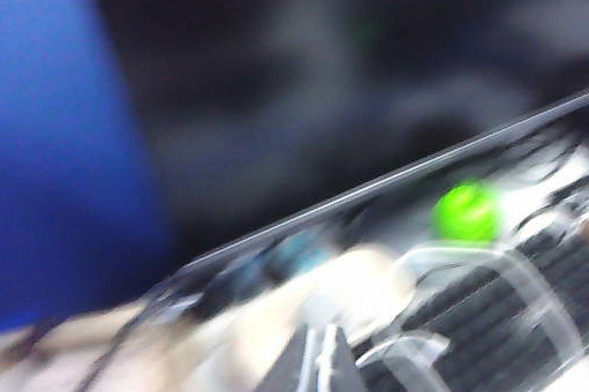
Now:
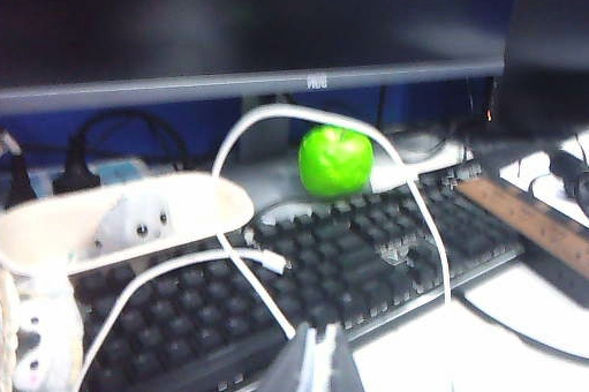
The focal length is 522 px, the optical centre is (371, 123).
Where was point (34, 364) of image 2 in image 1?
out of view
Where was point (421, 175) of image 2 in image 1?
[549, 198]
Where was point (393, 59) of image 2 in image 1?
[509, 117]
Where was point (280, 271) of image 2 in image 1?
[444, 354]
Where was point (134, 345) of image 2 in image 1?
out of view
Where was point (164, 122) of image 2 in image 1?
hidden
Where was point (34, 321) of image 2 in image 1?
out of view
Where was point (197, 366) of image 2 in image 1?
out of view
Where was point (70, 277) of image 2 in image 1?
hidden
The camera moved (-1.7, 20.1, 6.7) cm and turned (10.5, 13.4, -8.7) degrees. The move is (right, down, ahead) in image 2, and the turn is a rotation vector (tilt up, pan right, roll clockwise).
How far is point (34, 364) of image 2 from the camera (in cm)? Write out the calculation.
Match in image 1: out of view, so can't triangulate
Depth ≈ 24.5 cm
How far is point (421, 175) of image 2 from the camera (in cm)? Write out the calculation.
Match in image 1: (549, 198)
Lens distortion: small
Corrected for the turn = (549, 198) rotated by (-10.5, -13.4, 8.7) degrees = (405, 311)
Shift in y = 311 - 175 = 136 px
Pixels from centre = 311 - 123 = 188 px
Depth = (focal length * move down - pixels from centre * move ahead) / shift = (522 * 20.1 - 188 * 6.7) / 136 = (10492.2 - 1259.6) / 136 = 9232.6 / 136 = 67.9 cm
